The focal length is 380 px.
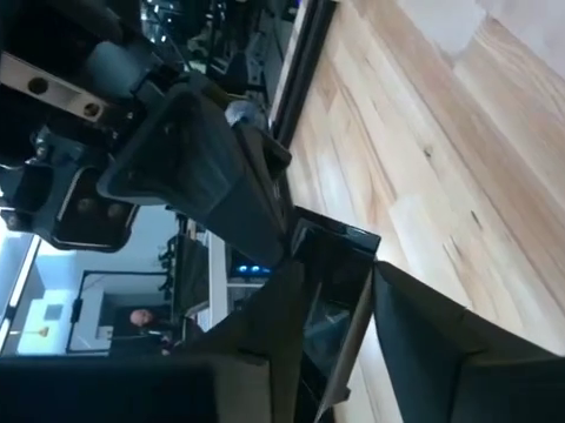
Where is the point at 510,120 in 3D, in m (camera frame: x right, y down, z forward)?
(0.140, -0.056, 0.224)

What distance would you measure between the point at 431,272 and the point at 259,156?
0.19m

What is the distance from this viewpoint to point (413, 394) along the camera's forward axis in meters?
0.07

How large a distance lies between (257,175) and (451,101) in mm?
201

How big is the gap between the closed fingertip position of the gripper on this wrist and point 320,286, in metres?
0.01

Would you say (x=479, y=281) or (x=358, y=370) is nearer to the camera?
(x=479, y=281)

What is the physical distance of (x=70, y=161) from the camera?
0.549 feet

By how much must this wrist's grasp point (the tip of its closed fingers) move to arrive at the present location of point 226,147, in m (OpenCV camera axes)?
(-0.037, -0.044, 0.037)

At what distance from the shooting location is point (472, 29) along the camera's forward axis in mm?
261

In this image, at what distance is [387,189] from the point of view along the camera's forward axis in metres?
0.36

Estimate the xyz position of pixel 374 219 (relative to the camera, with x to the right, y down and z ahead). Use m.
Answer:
(0.094, 0.008, 0.380)

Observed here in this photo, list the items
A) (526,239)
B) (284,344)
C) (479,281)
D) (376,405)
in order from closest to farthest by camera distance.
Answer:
(284,344) < (526,239) < (479,281) < (376,405)

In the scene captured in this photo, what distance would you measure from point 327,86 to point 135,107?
0.42m

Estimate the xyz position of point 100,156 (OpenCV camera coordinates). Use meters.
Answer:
(-0.079, -0.024, 0.170)

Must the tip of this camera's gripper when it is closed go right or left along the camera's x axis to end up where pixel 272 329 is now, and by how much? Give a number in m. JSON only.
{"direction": "left", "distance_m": 0.018}

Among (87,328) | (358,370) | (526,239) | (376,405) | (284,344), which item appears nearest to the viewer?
(284,344)

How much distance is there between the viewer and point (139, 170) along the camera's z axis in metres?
0.15

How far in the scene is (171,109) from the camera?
15.1cm

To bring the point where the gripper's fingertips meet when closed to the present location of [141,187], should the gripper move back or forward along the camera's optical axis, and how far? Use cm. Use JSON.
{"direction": "forward", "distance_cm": 4.8}

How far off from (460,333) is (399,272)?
3.3cm

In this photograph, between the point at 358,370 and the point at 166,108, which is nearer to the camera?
the point at 166,108

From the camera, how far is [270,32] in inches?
159.03

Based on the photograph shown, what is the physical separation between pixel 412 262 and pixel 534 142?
0.14 m

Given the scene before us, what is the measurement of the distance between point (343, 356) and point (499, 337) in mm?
65

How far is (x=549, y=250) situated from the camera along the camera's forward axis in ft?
0.64

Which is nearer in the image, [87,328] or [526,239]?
[526,239]

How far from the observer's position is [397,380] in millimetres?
84
